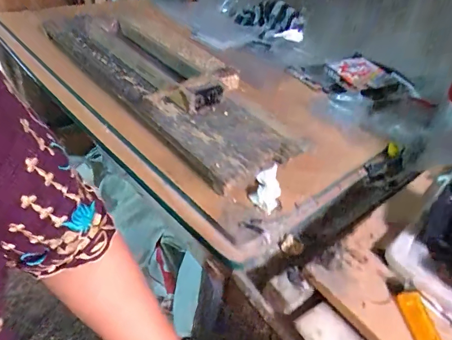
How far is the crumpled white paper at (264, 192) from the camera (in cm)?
53.2
